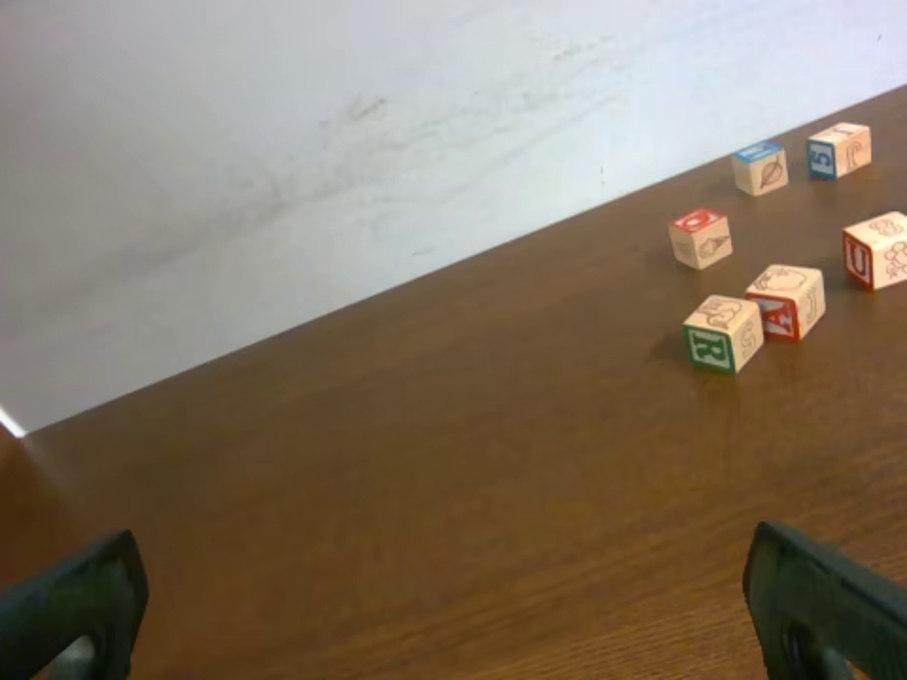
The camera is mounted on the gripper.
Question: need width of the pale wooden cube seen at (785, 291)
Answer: Measured across, the pale wooden cube seen at (785, 291) comes to 1.7 inches.

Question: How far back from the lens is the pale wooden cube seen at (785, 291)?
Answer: The pale wooden cube seen at (785, 291) sits 13.4 inches from the camera.

